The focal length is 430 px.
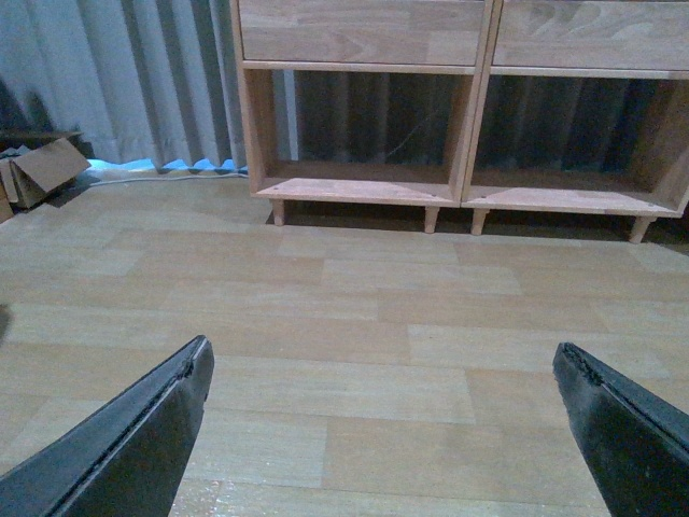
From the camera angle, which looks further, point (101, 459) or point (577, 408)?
point (577, 408)

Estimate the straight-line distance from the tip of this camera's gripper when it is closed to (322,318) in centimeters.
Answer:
83.5

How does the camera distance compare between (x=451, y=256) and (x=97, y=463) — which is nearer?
(x=97, y=463)

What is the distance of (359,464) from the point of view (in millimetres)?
644

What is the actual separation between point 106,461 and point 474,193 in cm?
132.5

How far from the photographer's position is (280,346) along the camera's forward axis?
2.798ft

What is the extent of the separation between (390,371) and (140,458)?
761 millimetres

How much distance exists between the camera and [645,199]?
1.27m

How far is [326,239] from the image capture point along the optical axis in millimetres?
1231

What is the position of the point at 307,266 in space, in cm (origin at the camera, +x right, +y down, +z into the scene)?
(-9.4, 0.5, 110.2)

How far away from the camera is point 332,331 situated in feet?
2.93

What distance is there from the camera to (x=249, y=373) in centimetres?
79.1

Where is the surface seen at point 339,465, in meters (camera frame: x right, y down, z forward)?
(-0.007, 0.302, 0.642)

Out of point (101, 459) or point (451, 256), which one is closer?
point (101, 459)

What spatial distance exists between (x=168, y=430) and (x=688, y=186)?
146.8 cm

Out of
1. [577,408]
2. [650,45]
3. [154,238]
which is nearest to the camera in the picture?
[577,408]

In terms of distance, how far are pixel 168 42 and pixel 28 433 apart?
4.183ft

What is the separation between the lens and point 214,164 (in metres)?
1.69

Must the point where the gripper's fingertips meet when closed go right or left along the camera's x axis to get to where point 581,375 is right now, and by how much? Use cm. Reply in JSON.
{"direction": "right", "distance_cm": 4.2}

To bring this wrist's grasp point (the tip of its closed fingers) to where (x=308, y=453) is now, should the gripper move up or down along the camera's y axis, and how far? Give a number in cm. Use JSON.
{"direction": "down", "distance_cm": 26.9}

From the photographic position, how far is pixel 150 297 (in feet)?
3.19

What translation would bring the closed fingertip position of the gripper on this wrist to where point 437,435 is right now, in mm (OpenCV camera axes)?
(141, 254, 587)

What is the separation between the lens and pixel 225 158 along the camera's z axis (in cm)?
169.3

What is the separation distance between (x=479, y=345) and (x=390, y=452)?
1.043 feet

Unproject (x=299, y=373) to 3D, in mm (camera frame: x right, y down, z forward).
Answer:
(-82, 200, 795)

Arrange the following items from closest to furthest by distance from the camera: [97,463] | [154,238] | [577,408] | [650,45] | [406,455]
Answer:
[97,463]
[577,408]
[406,455]
[650,45]
[154,238]

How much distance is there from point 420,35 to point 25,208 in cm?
128.8
